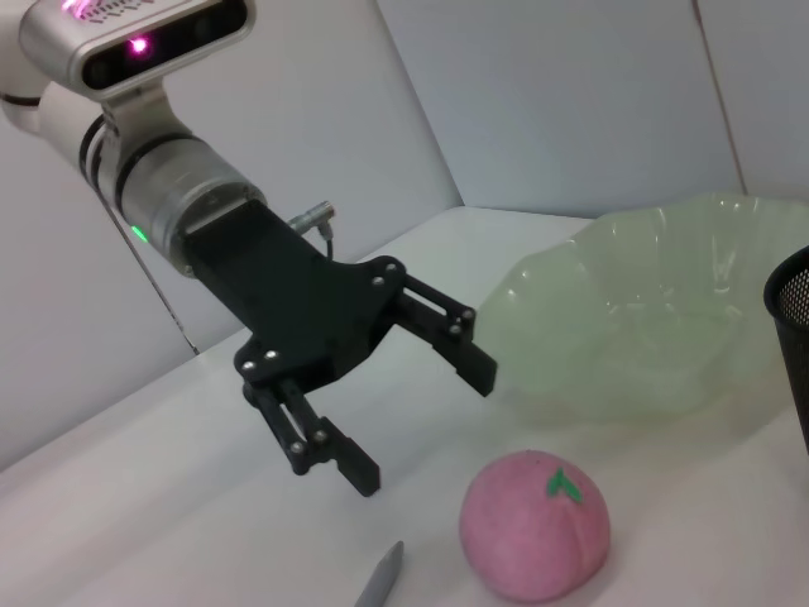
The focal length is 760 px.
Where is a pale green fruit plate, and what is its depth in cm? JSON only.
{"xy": [645, 318], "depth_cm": 51.7}
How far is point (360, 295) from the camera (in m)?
0.35
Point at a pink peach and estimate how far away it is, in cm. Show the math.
Position in the image: (534, 524)
Edge pixels: (477, 571), (591, 479)
Apparent size = √((591 − 477)² + (571 − 479)²) = 146 px
Actual size ≈ 6.6 cm
Distance from the camera = focal length × actual size ÷ apparent size = 760 × 6.6 ÷ 146 = 34.4 cm
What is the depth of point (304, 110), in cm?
84.5
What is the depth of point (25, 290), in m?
0.77
